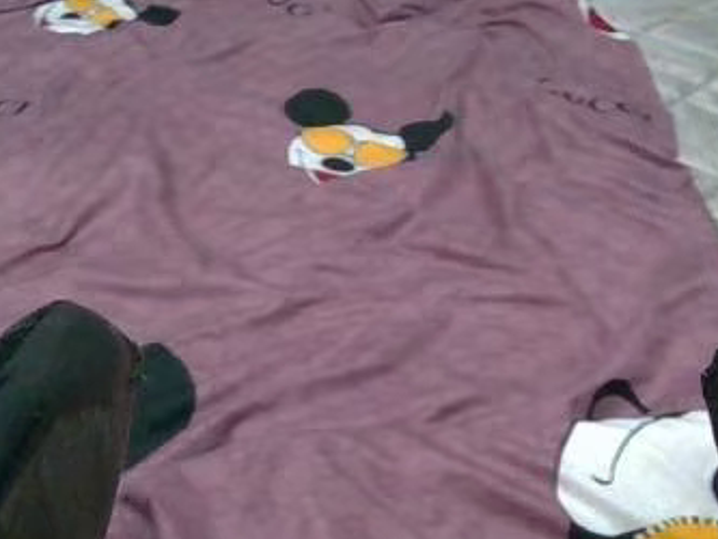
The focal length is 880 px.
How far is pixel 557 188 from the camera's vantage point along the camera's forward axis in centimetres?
63.3

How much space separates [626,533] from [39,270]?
0.386 m

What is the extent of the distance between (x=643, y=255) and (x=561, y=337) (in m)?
0.100

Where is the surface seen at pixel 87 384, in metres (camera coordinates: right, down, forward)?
(-0.026, 0.011, 0.083)

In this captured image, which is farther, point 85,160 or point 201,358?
point 85,160

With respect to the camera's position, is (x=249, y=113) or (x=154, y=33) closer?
(x=249, y=113)

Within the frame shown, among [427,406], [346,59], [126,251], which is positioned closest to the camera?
[427,406]

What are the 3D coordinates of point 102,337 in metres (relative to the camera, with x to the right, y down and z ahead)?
(-0.027, 0.007, 0.091)

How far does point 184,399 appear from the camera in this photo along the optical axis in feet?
1.541

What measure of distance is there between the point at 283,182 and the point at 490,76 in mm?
230

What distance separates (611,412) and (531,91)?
361 mm

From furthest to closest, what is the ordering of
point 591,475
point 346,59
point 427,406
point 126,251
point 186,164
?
point 346,59, point 186,164, point 126,251, point 427,406, point 591,475

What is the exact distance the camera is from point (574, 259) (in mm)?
565

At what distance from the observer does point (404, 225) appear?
1.964ft

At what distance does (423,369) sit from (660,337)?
0.141m

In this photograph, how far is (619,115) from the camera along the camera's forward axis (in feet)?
2.409

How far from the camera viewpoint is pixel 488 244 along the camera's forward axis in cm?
57.8

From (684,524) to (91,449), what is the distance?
371mm

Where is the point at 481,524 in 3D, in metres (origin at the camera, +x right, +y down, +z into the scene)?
(0.055, 0.115, 0.387)

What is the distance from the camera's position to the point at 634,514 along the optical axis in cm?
39.3

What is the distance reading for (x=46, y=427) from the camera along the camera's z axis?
7.2cm

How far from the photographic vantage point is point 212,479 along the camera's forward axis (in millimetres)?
384

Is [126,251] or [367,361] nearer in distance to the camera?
[367,361]
